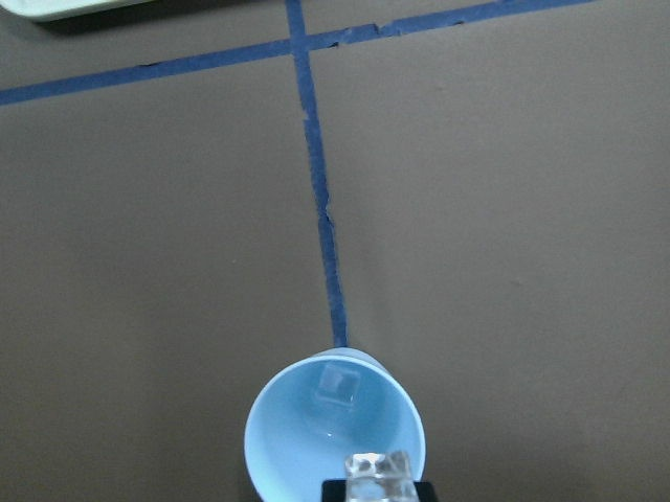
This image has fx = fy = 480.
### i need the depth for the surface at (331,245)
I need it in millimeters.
Its depth is about 292 millimeters.

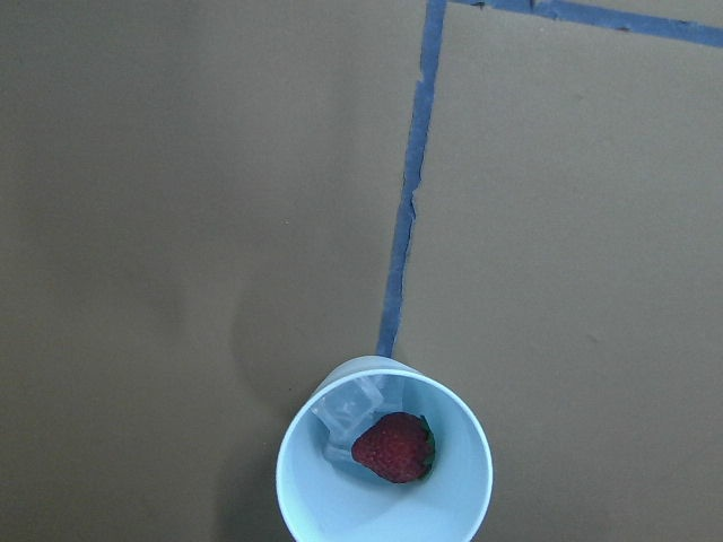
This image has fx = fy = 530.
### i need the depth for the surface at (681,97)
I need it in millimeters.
Its depth is about 271 millimeters.

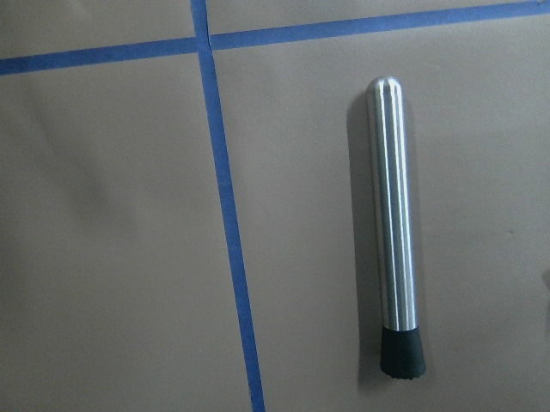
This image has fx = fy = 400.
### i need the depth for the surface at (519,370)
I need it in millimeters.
Its depth is about 317 millimeters.

